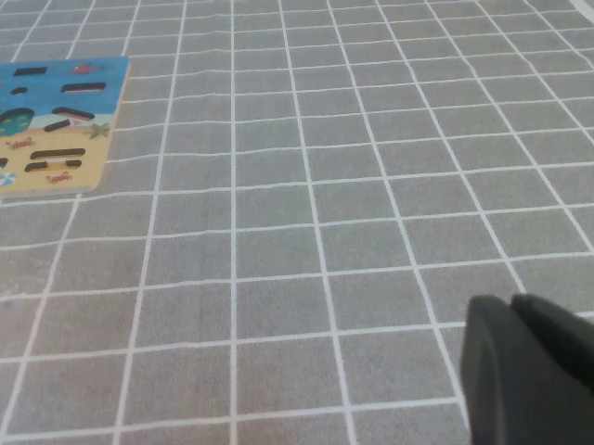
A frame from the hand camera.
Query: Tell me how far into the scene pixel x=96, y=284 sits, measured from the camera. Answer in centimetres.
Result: Pixel x=96, y=284 sits about 29.5 centimetres away.
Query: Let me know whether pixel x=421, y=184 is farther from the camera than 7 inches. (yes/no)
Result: yes
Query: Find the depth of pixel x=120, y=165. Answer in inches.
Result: Close to 14.6 inches.
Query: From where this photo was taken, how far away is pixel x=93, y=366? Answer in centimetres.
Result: About 25.8 centimetres.
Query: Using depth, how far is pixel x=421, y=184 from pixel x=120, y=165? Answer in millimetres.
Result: Around 195 millimetres.
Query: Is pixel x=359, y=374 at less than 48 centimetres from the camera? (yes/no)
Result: yes
